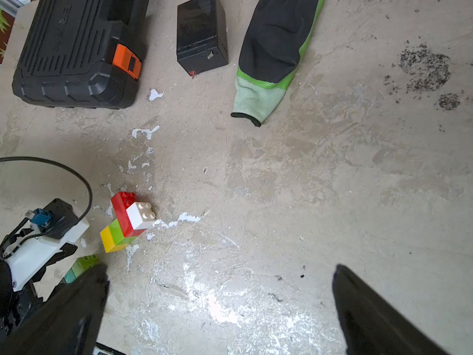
- gripper advance to level with the small square white brick (centimetres): 20.4
- the small square white brick left-right relation to gripper: left
